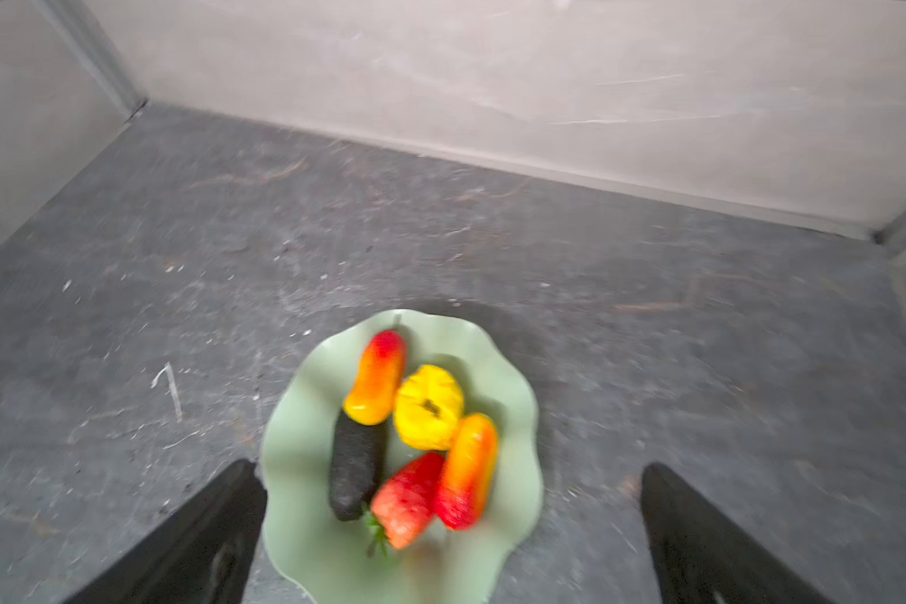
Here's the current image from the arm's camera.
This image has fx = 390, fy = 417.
If the robot picked up the fruit bowl seen at (x=446, y=571) and carried it over to the black oval fruit seen at (x=357, y=441), would it move up or down in the image?

up

The long red-and-yellow fruit seen at (x=472, y=455) doesn't move. Which direction in the frame, up or down, does the fruit bowl seen at (x=446, y=571) have to travel to reach it?

up

Does the long red-and-yellow fruit seen at (x=472, y=455) have a width smaller than 1 in? (Y/N)

N

In the wrist camera's frame, what's the left/right, up/down and forward/back translation from the red strawberry seen at (x=403, y=515) to the black oval fruit seen at (x=357, y=441)?

left: 1.7 in / up: 1.6 in / forward: 1.2 in

